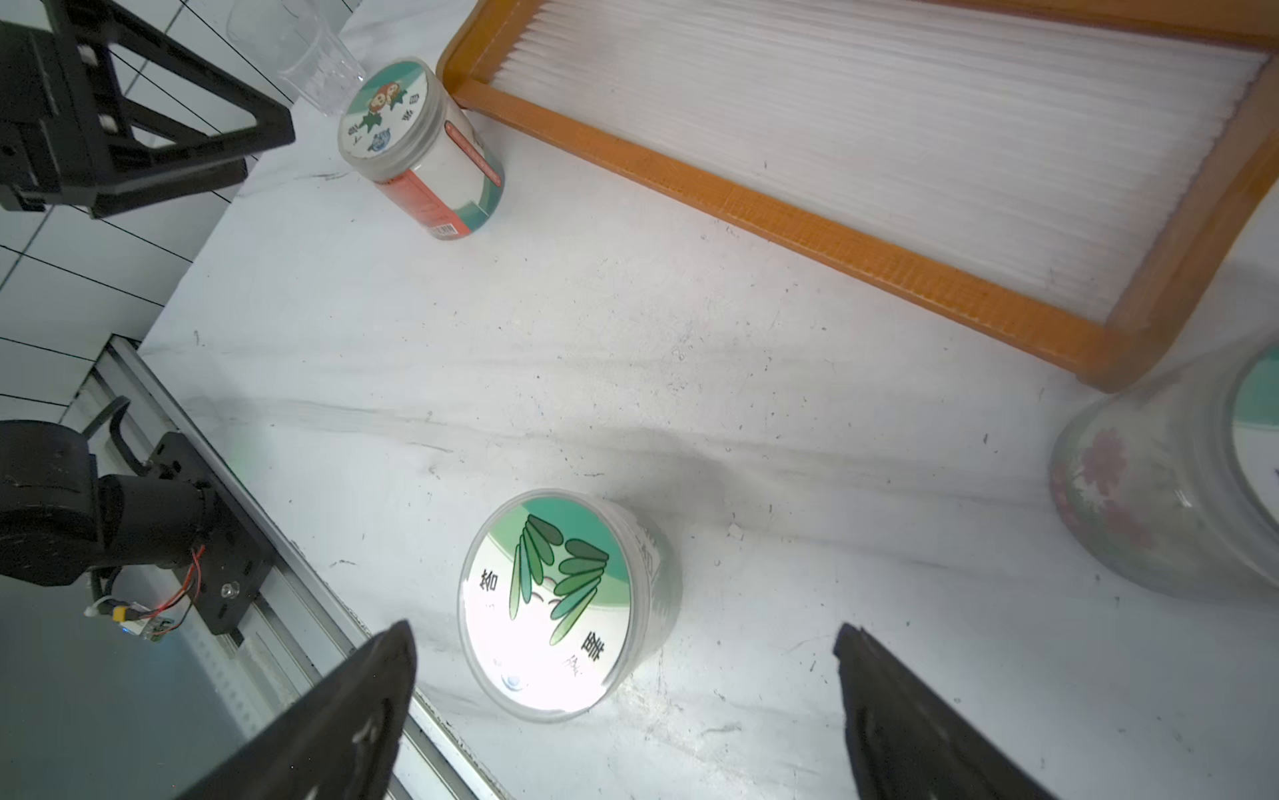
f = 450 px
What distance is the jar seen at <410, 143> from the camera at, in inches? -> 11.7 inches.
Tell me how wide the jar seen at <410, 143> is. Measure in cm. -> 7.8 centimeters.
